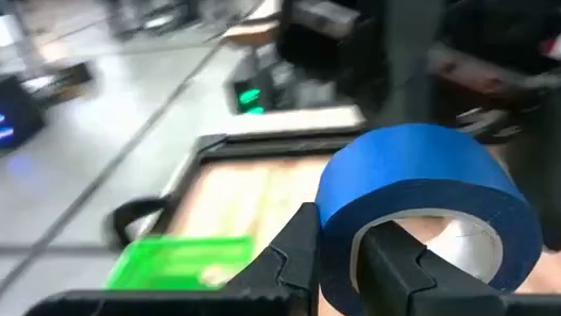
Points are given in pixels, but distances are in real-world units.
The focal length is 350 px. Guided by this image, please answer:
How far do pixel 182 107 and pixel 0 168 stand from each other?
142.6 cm

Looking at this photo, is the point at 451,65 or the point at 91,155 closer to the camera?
the point at 451,65

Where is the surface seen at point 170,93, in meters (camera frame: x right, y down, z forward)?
(-1.086, -0.643, 3.519)

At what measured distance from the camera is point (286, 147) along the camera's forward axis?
2.155 ft

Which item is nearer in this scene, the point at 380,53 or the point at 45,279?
the point at 380,53

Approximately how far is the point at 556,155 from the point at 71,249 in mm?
2172

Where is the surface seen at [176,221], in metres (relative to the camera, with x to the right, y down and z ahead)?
(-0.157, 0.098, 0.536)

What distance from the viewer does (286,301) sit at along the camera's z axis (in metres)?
0.036

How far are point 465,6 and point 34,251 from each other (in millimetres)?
2290

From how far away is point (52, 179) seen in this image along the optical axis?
97.99 inches

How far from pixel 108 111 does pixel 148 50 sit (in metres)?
1.649

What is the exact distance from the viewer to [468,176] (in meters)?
0.078

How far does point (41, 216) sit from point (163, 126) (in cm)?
111.1

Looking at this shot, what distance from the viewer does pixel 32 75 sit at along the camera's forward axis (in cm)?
367.4

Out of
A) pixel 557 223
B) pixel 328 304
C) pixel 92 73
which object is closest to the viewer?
pixel 557 223

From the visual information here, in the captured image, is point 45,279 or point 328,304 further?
point 45,279

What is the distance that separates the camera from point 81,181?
2.407 metres

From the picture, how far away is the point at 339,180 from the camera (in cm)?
9.2

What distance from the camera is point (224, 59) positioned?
419.3cm

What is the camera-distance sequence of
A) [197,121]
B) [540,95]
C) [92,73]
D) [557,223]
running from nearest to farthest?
[557,223] < [540,95] < [197,121] < [92,73]

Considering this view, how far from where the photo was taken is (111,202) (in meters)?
2.161

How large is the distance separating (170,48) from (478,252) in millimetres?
5050

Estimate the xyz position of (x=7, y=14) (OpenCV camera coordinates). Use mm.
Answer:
(-2563, -1352, 3450)
